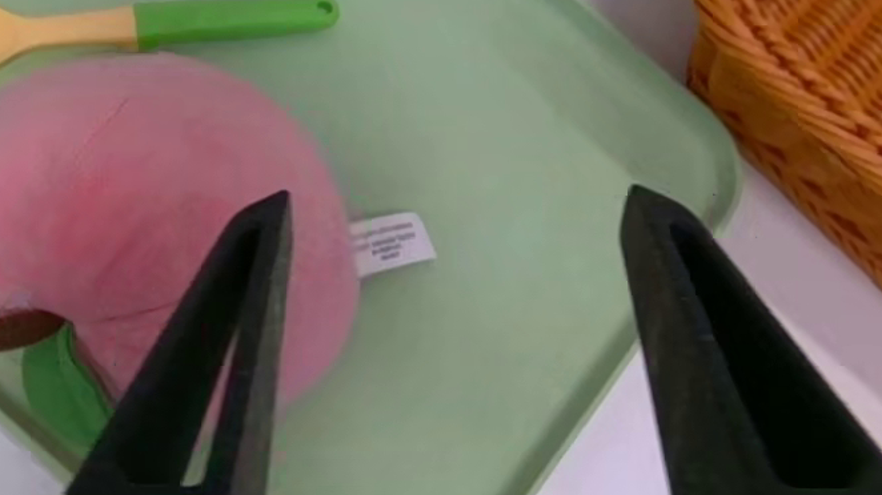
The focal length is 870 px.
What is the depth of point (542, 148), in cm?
34.7
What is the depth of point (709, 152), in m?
0.358
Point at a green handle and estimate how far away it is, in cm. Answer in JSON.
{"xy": [191, 20], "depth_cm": 31.7}
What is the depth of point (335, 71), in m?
0.337
